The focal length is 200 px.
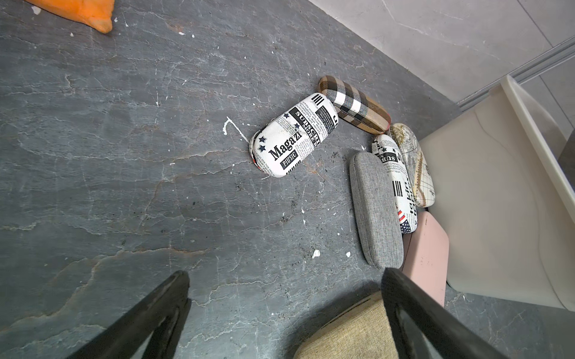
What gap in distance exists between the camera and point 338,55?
43.5cm

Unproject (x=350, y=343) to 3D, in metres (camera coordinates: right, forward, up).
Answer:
(0.062, 0.197, -0.158)

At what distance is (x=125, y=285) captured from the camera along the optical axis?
16.1 centimetres

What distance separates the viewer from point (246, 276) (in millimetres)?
204

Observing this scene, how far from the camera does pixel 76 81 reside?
0.193m

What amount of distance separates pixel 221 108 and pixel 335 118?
6.56 inches

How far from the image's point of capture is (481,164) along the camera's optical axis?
12.49 inches

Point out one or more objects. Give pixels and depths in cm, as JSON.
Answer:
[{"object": "tan case", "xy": [351, 335], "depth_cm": 20.0}]

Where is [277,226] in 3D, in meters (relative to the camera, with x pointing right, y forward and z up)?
(-0.011, 0.238, -0.061)

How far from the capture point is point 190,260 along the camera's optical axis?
7.35 inches

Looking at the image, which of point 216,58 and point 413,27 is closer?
point 216,58

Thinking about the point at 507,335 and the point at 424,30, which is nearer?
the point at 507,335

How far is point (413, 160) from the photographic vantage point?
1.209 feet

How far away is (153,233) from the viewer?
18.1 centimetres

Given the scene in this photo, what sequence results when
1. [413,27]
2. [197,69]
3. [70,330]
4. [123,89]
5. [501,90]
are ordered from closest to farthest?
[70,330]
[123,89]
[197,69]
[501,90]
[413,27]

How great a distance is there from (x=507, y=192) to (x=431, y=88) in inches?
18.60

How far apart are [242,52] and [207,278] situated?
0.952 feet

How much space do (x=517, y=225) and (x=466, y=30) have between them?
1.692 feet
